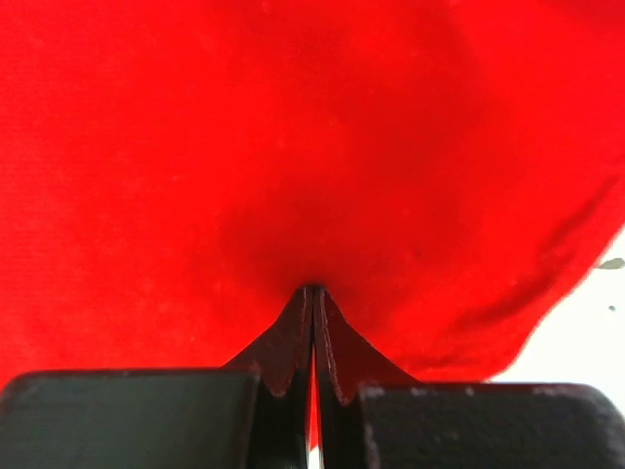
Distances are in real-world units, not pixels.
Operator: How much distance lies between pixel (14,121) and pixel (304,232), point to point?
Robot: about 8.4cm
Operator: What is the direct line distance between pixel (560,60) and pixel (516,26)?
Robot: about 1.6cm
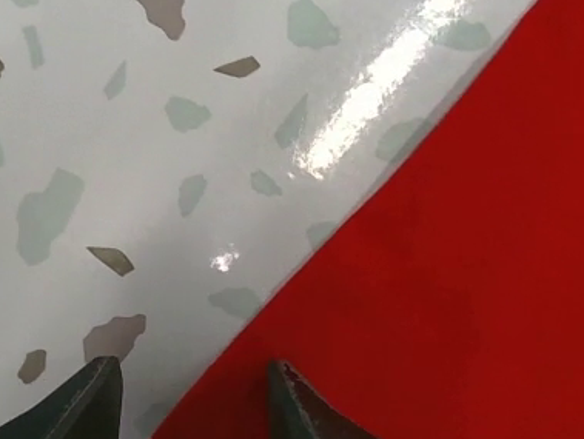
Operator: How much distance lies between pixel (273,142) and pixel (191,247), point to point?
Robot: about 3.3cm
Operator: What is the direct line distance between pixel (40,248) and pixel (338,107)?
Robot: about 8.4cm
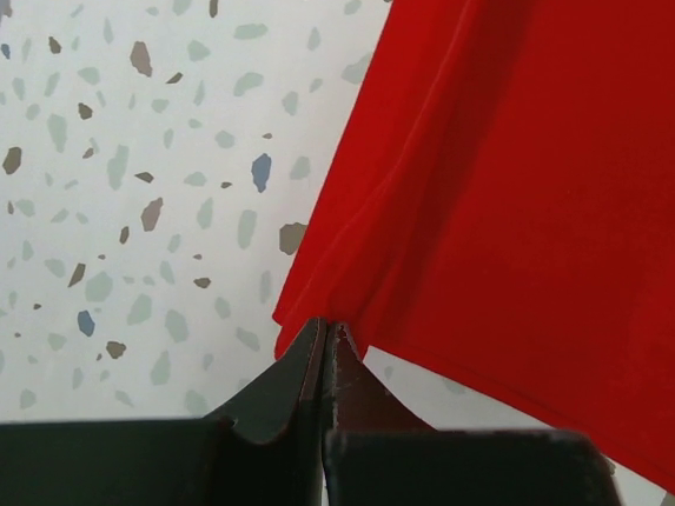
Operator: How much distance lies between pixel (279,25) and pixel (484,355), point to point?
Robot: about 19.2cm
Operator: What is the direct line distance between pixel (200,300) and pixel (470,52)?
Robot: about 18.3cm
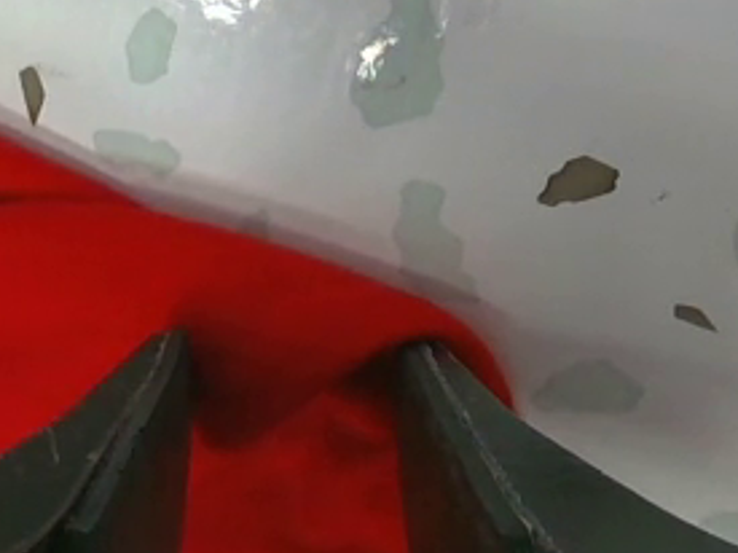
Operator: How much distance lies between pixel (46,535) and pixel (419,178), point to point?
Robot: about 7.9cm
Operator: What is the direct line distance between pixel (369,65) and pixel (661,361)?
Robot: about 5.6cm
